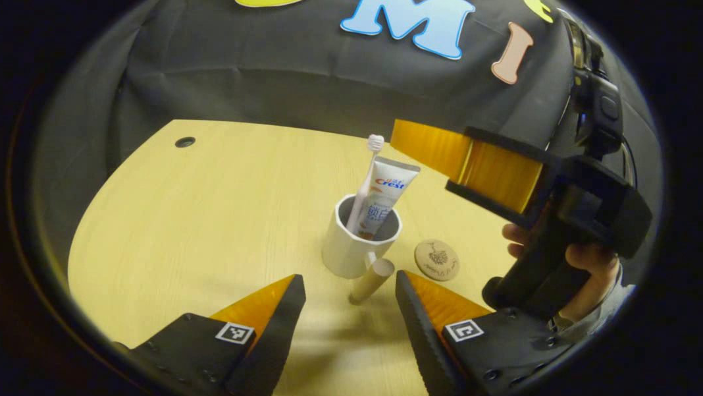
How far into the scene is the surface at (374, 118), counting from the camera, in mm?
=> 621 mm.
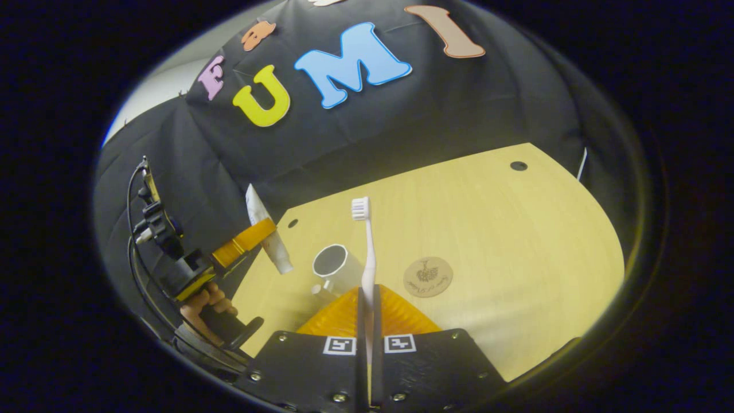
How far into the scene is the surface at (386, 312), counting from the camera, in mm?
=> 101 mm.
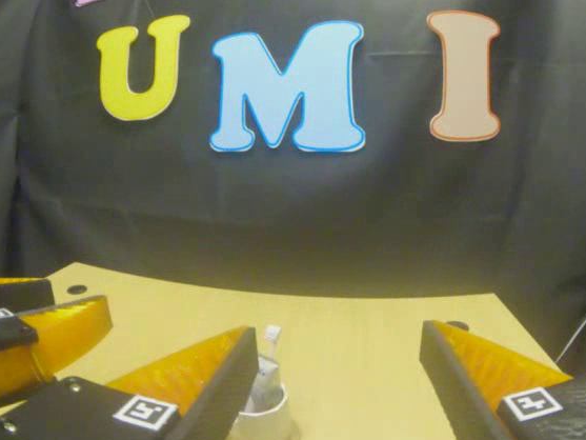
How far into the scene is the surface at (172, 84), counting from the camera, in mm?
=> 732 mm.
